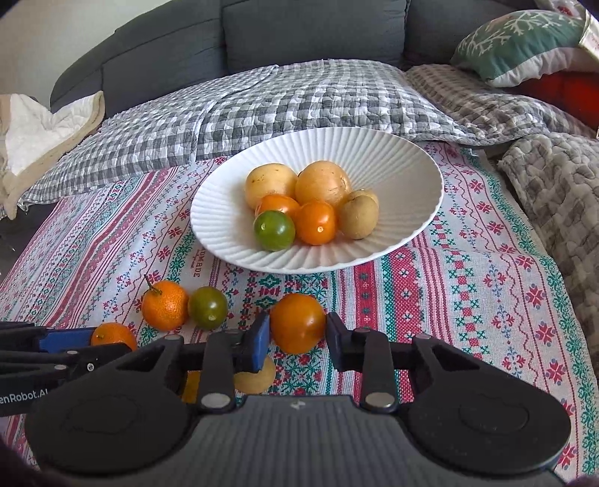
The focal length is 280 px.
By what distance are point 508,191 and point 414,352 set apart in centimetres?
25.1

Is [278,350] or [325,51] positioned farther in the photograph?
[325,51]

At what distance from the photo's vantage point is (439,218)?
8.57 inches

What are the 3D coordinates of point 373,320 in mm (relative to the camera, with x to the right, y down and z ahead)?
(48, 42, 168)

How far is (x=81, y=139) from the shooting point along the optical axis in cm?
77.0

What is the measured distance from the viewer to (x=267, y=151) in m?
0.291

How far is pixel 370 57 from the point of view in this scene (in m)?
0.614

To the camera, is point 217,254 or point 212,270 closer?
point 217,254

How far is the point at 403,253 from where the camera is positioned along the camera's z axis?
0.615 feet

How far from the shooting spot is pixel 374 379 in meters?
0.066

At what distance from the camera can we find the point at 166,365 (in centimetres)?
6.8

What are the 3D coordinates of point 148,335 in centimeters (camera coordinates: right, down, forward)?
(-11.5, 6.3, 18.9)

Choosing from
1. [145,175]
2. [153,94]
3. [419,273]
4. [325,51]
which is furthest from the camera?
[153,94]

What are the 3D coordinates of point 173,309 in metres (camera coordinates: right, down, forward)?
(-0.086, 0.038, 0.177)

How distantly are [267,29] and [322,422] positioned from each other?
91.6 centimetres

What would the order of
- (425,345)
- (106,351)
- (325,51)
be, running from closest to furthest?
(425,345)
(106,351)
(325,51)

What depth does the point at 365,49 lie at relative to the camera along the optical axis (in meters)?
0.603

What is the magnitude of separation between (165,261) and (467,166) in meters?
0.341

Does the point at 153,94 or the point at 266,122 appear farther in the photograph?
the point at 153,94

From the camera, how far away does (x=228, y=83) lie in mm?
599

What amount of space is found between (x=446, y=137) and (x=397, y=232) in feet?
0.589

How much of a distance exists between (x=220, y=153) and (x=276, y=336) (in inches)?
11.80

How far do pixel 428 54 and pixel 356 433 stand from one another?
85.9cm
